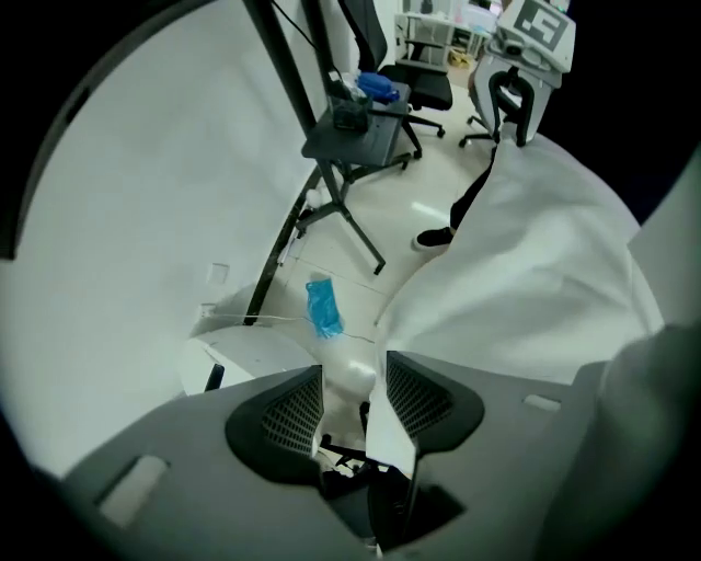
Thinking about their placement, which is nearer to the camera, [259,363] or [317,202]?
[259,363]

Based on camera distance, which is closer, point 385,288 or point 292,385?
point 292,385

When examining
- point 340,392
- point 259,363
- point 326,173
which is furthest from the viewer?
point 340,392

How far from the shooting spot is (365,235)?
85.7cm

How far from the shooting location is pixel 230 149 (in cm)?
41.9

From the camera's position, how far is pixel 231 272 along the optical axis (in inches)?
26.02

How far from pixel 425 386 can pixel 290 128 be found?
982 millimetres

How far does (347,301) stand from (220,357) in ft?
2.139

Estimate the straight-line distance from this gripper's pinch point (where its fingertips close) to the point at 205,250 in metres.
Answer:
0.700

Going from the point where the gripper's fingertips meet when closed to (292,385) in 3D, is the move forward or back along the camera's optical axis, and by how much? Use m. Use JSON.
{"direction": "back", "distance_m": 0.047}

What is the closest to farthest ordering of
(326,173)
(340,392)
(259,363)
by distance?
1. (259,363)
2. (326,173)
3. (340,392)

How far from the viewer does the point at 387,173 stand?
982mm

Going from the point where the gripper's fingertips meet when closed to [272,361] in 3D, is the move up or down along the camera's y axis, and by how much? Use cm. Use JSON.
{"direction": "down", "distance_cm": 29.7}

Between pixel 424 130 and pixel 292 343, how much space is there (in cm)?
177.7

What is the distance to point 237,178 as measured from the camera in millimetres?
505

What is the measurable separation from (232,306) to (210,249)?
334 mm

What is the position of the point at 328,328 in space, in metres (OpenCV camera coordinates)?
(-0.133, 0.280, 0.843)

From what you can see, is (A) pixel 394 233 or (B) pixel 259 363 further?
(A) pixel 394 233

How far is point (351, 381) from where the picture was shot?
0.864 metres

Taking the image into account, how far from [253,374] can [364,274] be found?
2.304 ft

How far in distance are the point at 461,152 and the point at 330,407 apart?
2006 millimetres

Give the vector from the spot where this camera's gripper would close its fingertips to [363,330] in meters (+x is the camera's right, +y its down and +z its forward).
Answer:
(0.047, 0.255, 0.784)

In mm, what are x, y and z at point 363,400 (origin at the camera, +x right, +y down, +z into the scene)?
(59, 746, 843)

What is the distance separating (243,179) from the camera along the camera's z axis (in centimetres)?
53.5

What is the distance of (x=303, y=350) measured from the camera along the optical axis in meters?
0.886

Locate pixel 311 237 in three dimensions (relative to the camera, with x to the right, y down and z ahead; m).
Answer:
(-0.254, -0.232, 0.979)

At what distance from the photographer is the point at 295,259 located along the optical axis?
0.973 meters
